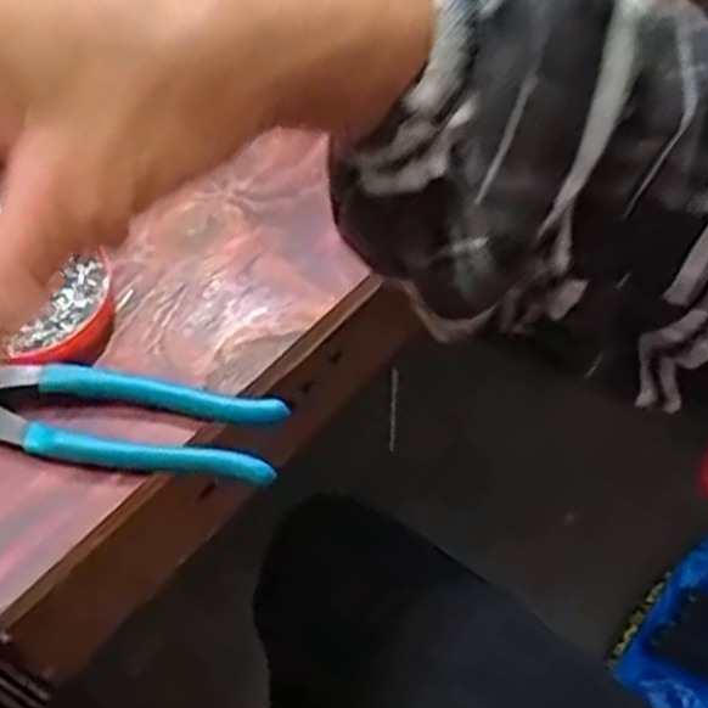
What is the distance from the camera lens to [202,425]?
1.348ft

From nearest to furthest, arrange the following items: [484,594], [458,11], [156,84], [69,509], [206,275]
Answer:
1. [156,84]
2. [458,11]
3. [69,509]
4. [206,275]
5. [484,594]

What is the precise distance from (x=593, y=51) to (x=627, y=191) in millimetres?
39

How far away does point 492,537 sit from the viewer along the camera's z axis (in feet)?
4.390

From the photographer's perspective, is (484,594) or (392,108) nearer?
(392,108)

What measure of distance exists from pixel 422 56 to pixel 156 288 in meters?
0.240

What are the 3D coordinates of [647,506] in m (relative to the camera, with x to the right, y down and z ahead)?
(0.358, 0.187, 1.205)

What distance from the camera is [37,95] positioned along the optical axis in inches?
8.46

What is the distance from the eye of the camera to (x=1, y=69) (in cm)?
21.3

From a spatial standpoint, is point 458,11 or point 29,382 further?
point 29,382

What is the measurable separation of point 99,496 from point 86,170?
20.3 centimetres

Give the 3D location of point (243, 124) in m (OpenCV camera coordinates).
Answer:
(-0.026, -0.054, 0.233)

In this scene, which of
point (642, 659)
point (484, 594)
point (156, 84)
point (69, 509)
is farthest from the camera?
point (642, 659)

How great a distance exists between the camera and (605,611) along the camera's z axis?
1338 millimetres

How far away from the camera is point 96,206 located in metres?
0.223

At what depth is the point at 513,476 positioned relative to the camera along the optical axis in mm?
1261

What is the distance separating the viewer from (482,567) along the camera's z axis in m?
1.360

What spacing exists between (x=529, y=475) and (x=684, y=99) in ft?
3.334

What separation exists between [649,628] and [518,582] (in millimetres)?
217

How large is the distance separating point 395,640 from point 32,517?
294 mm

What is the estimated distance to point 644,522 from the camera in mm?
1222

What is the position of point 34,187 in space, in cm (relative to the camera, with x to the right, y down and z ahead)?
(-7.3, -3.8, 22.1)

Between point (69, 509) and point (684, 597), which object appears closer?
point (69, 509)
